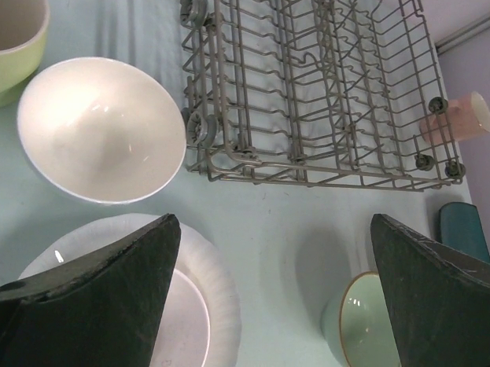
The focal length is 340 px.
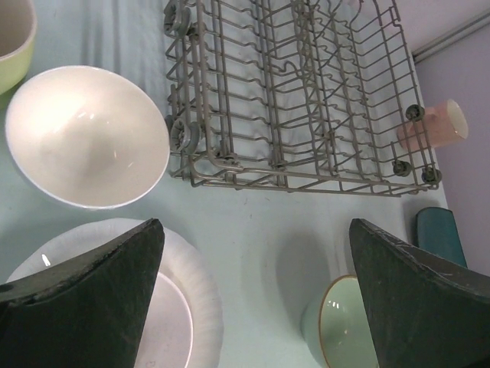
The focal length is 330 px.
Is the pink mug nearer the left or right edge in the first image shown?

Right.

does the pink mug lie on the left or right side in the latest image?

Right.

